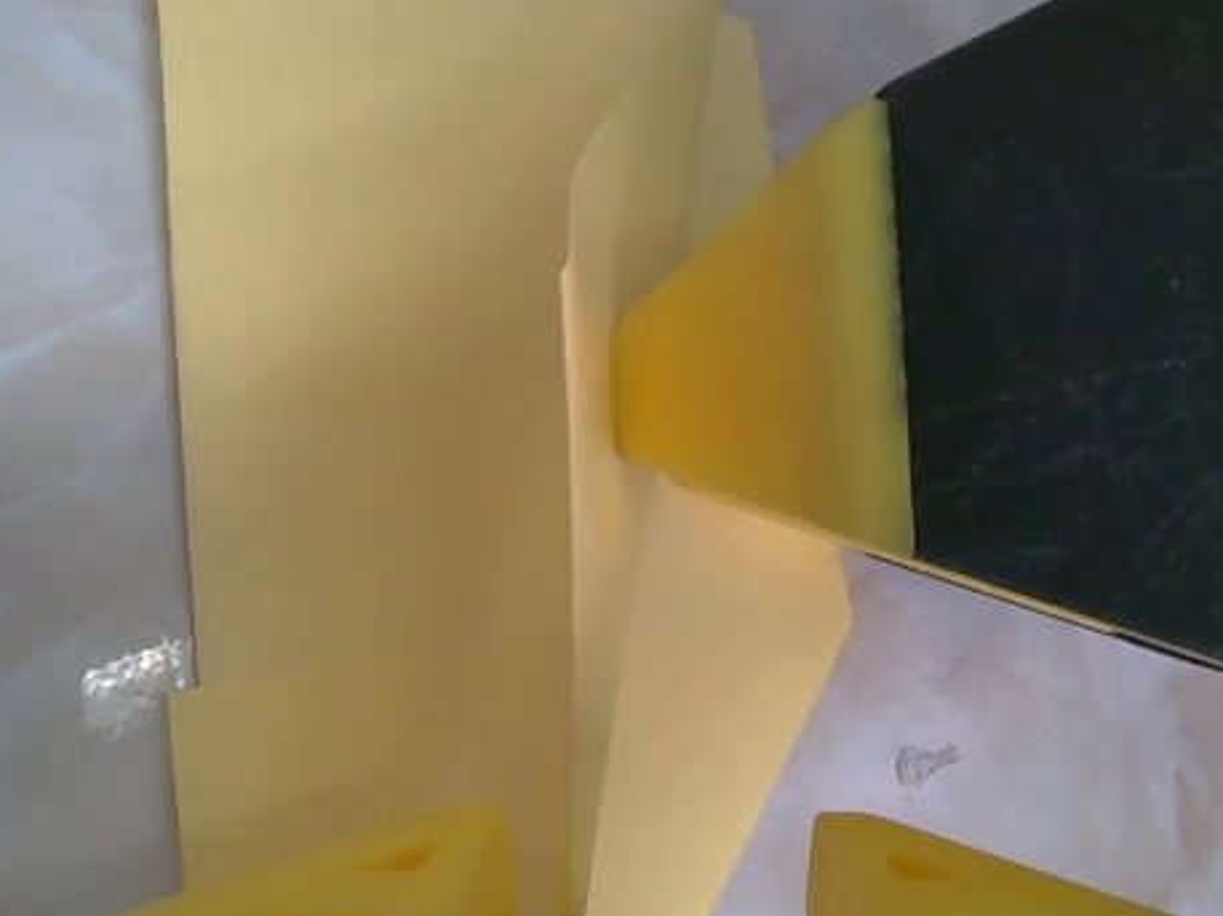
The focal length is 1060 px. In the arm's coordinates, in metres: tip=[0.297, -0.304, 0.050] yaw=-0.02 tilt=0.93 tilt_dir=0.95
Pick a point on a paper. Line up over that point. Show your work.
Paper: pixel (455, 610)
Spot straight below the gripper: (475, 833)
Gap right in the picture ≈ -0.005 m
Gap up in the picture ≈ 0.026 m
Picture right, in the arm's axes = (cos(yaw), sin(yaw)) = (cos(-0.02), sin(-0.02)) = (1.000, -0.020)
Picture up, in the arm's axes = (-sin(yaw), cos(yaw)) = (0.020, 1.000)
Move = gap right * picture right + gap up * picture up = -0.005 * (1.000, -0.020) + 0.026 * (0.020, 1.000) = (-0.004, 0.026) m
New position = tip + move = (0.297, -0.304) + (-0.004, 0.026) = (0.293, -0.278) m
Distance to move = sqrt((-0.004)^2 + 0.026^2) = 0.026 m
Already lined up (within 0.02 m)? 0.026 >= 0.02, so no
